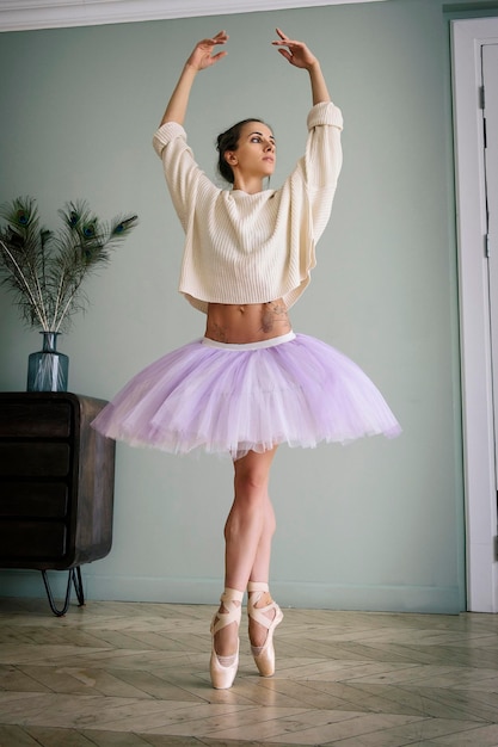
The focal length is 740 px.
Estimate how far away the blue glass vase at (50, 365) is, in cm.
308.4
